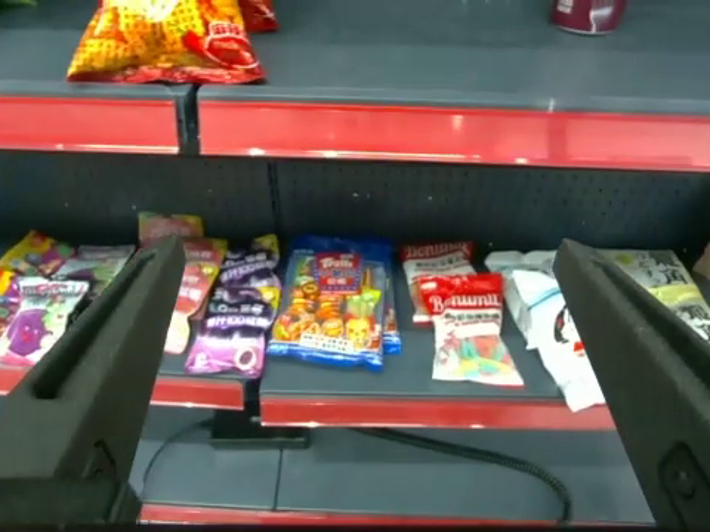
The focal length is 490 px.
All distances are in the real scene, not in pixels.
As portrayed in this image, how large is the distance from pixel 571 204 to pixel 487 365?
30.2cm

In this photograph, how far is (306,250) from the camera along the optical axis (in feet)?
2.456

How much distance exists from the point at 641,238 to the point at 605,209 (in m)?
0.096

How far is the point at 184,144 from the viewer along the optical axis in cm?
36.6

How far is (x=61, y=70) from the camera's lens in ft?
1.246

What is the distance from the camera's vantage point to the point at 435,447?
950 millimetres

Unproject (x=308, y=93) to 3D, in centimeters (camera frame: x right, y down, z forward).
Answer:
(-3.5, -12.6, 36.0)

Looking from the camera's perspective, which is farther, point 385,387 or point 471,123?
point 385,387

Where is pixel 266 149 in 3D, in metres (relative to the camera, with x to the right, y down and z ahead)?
(-0.066, -0.086, 0.363)

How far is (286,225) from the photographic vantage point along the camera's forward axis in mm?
786

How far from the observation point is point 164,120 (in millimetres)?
361

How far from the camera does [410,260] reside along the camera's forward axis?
770 mm

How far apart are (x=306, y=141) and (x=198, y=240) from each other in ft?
1.572

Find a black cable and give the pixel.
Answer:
[453,448]

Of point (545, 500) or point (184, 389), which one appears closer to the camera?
point (184, 389)

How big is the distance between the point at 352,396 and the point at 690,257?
0.612 metres

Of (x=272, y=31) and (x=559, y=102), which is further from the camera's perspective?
(x=272, y=31)

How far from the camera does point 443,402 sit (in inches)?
24.67
